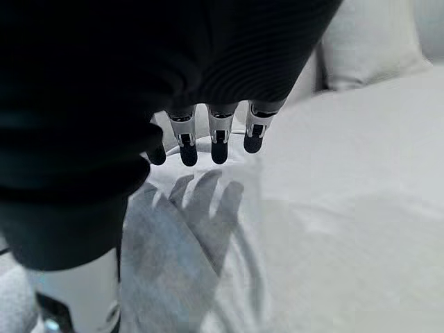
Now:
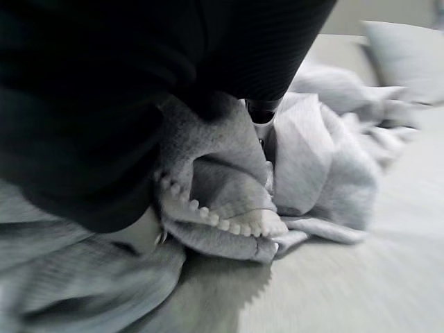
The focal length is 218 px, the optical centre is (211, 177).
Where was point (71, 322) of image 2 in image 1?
out of view
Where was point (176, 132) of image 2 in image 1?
out of view
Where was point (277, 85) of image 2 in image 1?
on the gripper
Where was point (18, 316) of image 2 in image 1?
out of view
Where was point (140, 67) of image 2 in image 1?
on the gripper
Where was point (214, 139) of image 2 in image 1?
out of view
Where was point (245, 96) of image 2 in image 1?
on the gripper
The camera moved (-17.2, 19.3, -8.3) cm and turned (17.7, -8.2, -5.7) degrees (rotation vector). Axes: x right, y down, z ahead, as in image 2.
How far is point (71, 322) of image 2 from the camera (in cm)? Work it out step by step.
Match in image 1: out of view, so can't triangulate
Depth ≈ 7.7 cm
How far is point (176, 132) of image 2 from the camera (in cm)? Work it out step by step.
Match in image 1: out of view, so can't triangulate
Depth ≈ 7.5 cm
